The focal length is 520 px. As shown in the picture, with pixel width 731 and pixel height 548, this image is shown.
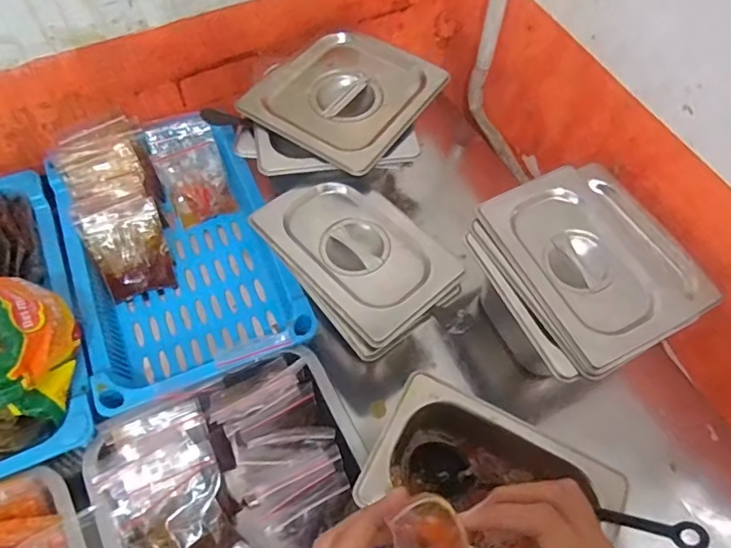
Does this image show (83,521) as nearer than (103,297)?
Yes

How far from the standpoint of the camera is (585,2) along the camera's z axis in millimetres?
499

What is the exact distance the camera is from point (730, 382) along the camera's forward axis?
0.529 metres

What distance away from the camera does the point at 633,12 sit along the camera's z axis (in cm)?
46.2

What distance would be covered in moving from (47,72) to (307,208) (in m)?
0.278

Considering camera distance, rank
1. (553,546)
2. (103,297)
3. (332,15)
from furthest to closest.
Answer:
(332,15) > (103,297) > (553,546)

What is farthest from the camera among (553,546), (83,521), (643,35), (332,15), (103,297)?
(332,15)

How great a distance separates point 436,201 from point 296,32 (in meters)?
0.309

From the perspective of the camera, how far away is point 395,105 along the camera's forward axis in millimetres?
535

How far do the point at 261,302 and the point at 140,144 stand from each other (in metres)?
0.222

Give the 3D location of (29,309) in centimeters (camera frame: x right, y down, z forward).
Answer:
(-25.3, 2.7, 39.6)

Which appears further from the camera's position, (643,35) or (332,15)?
(332,15)

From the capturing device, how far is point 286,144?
1.691 feet

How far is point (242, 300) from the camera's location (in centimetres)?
55.2

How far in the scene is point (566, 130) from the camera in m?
0.591

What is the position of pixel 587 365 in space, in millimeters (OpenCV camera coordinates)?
(177, 73, 419)

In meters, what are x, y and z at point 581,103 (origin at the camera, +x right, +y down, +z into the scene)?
(0.228, -0.181, 0.555)

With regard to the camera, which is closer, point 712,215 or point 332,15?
point 712,215

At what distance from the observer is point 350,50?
0.574 meters

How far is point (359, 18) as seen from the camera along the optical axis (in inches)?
24.47

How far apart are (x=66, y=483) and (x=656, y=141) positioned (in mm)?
594

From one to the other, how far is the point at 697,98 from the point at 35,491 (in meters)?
0.629

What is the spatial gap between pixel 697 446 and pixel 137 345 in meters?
0.548
